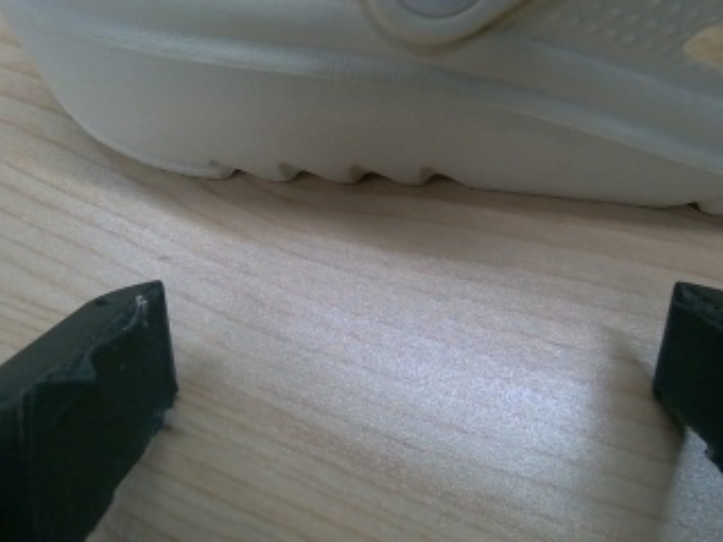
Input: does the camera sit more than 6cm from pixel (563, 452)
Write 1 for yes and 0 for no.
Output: 1
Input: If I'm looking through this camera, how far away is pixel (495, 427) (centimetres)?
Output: About 9.6cm from the camera.
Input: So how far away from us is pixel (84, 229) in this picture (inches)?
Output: Roughly 4.6in.
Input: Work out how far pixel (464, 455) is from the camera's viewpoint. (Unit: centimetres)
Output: Its depth is about 9.4cm.
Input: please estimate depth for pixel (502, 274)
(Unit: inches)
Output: Roughly 4.3in from the viewpoint.
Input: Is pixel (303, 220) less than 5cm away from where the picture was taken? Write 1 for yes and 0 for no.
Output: 0
